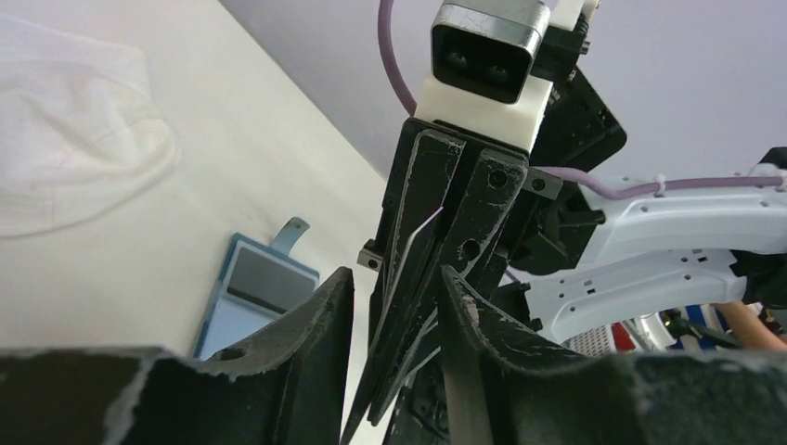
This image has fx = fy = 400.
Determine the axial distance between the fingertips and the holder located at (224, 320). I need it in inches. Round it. Close to 3 in.
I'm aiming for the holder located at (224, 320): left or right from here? Left, as far as I can tell.
